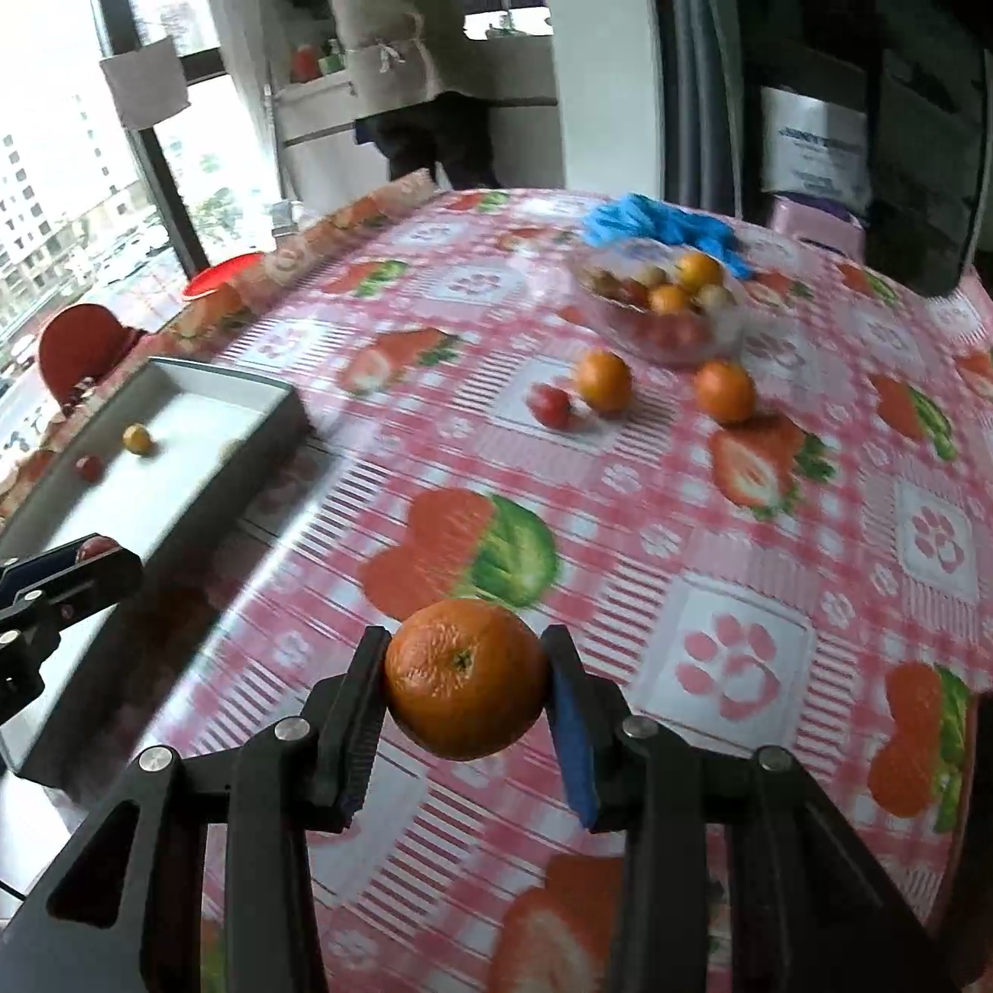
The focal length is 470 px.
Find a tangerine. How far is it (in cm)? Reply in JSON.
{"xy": [464, 670], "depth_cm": 9.4}
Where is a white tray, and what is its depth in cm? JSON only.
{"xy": [222, 428], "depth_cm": 30.7}
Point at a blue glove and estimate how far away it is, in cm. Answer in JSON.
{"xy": [634, 215], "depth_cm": 39.0}
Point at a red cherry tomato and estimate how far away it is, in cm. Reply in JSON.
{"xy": [549, 401], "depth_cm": 24.7}
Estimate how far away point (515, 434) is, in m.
0.260
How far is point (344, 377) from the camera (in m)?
0.322
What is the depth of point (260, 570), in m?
0.231
